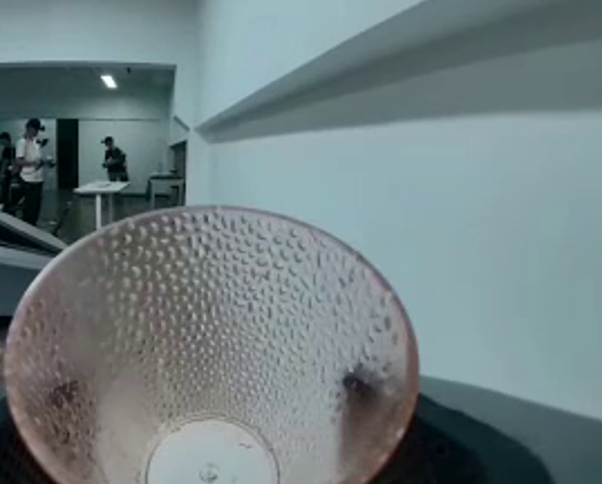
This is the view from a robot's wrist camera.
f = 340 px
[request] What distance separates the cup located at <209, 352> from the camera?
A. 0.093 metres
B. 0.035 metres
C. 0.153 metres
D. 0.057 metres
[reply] A. 0.093 metres
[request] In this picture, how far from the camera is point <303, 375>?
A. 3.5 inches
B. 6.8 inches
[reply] A. 3.5 inches
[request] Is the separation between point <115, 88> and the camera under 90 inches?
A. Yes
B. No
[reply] B. No
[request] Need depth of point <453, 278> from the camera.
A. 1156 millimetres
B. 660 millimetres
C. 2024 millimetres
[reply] B. 660 millimetres
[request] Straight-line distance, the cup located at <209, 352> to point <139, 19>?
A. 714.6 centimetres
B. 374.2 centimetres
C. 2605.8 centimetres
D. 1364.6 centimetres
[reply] B. 374.2 centimetres
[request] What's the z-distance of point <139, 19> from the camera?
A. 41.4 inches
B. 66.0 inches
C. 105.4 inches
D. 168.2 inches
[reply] C. 105.4 inches
